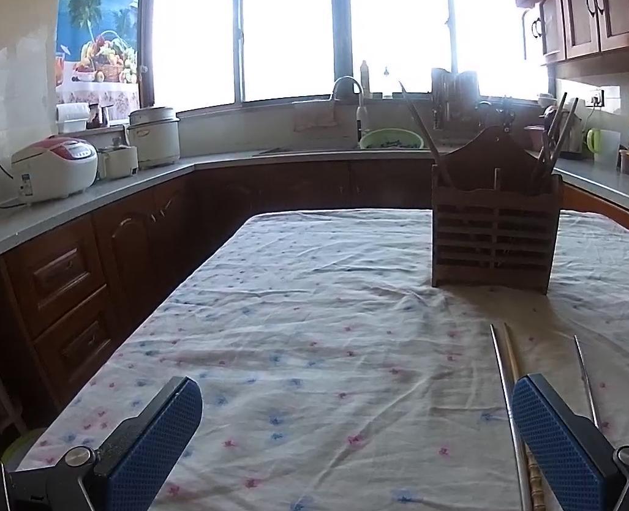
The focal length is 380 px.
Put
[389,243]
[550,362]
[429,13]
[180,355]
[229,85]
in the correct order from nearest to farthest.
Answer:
1. [550,362]
2. [180,355]
3. [389,243]
4. [429,13]
5. [229,85]

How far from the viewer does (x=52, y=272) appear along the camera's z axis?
0.840m

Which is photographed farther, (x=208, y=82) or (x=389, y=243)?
(x=208, y=82)

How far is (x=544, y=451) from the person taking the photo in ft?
0.252

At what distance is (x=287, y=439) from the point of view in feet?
0.733

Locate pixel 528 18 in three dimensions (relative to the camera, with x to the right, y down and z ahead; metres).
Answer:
(1.118, -1.316, 1.513)

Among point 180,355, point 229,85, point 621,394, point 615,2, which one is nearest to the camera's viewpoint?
point 621,394

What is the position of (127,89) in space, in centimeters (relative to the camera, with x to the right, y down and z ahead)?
(-123.1, -107.0, 206.1)

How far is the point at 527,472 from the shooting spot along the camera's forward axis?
0.167 metres

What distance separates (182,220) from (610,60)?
1.934m

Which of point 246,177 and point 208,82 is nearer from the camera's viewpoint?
point 246,177

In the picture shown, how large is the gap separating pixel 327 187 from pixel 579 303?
4.324 ft

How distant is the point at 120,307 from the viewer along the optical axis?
114.7cm

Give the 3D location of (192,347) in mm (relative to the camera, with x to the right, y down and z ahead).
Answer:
(-114, 84, 330)

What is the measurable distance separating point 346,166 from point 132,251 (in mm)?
911

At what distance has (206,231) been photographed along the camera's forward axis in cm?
174.8

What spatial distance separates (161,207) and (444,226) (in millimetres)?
1270

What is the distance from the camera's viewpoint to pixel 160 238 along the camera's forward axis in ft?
4.610

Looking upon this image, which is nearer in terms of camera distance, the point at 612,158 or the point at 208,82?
the point at 612,158

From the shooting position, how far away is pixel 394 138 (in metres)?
1.783

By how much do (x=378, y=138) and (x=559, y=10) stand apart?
1129 mm

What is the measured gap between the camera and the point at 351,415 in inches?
9.36

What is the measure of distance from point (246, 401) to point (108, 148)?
151.3cm
